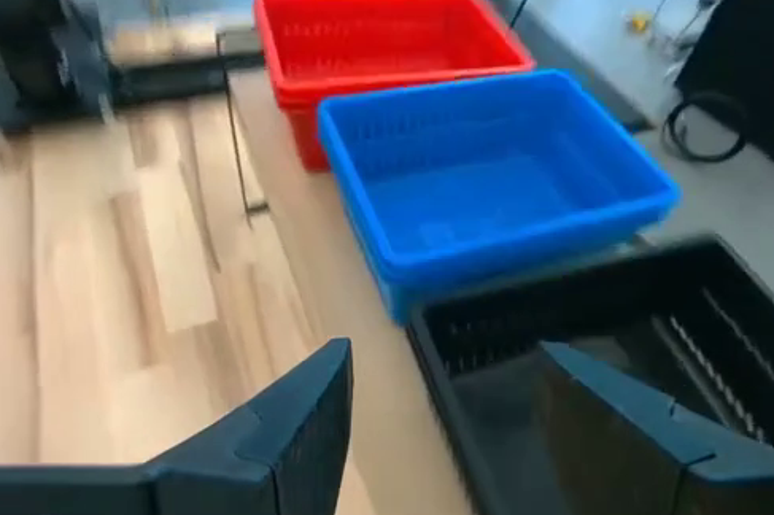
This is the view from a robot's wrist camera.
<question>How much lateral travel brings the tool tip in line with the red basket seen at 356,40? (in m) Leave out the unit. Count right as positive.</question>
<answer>-0.045</answer>
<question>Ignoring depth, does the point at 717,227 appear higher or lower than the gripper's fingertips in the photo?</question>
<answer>higher</answer>
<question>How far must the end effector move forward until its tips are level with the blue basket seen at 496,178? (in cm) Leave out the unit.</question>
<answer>22.6</answer>
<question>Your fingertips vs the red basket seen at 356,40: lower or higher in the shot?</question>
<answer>lower</answer>
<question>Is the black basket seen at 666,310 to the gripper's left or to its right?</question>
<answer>right</answer>
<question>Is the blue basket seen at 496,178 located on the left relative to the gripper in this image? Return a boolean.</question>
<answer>false</answer>
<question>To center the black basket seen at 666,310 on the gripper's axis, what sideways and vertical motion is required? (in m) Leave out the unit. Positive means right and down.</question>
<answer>(0.124, 0.056)</answer>
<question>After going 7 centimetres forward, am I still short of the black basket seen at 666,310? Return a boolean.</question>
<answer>true</answer>
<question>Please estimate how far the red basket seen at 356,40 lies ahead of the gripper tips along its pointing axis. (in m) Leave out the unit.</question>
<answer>0.327</answer>
